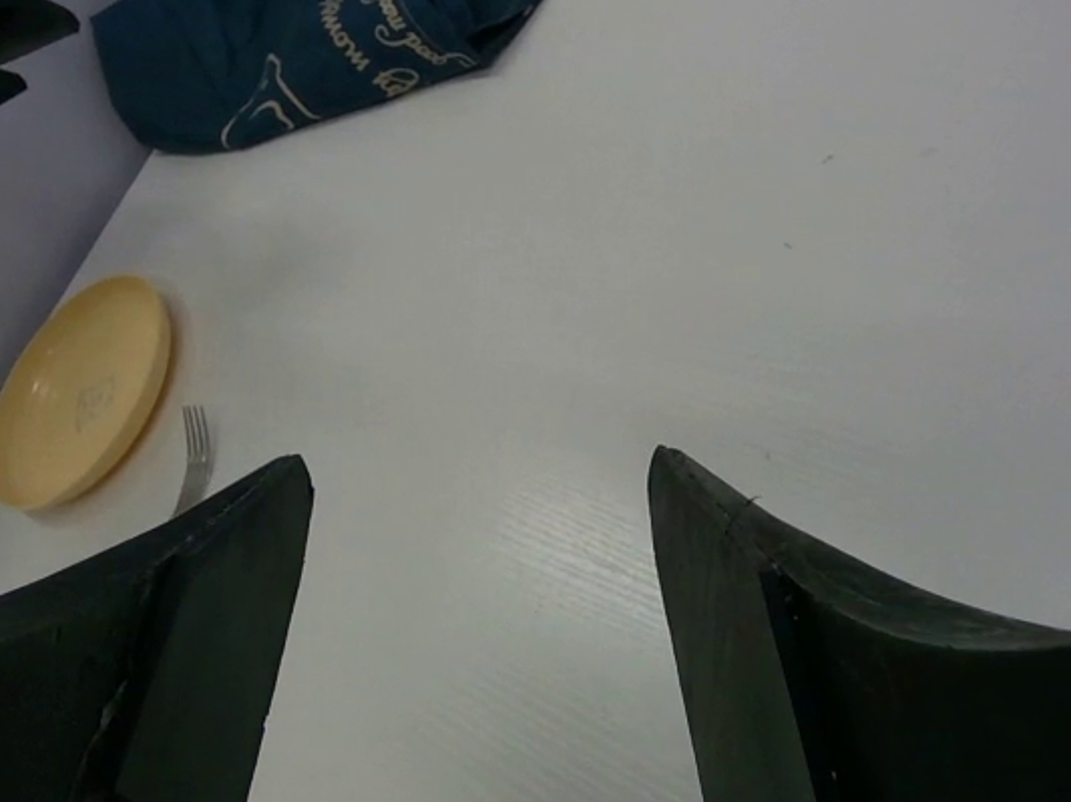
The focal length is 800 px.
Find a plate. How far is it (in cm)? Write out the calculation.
Location: (85, 382)
Opposite edges: (7, 503), (151, 287)
Apparent span = √((151 - 7)² + (503 - 287)²) = 260 px
Real span ≈ 19.2 cm
Depth = focal length × real span / apparent span = 800 × 19.2 / 260 = 59.1 cm
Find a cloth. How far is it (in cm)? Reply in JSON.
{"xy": [334, 11], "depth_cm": 58.1}
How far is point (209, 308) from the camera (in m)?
0.601
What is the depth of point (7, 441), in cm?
62.6
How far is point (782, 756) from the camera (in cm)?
8.0
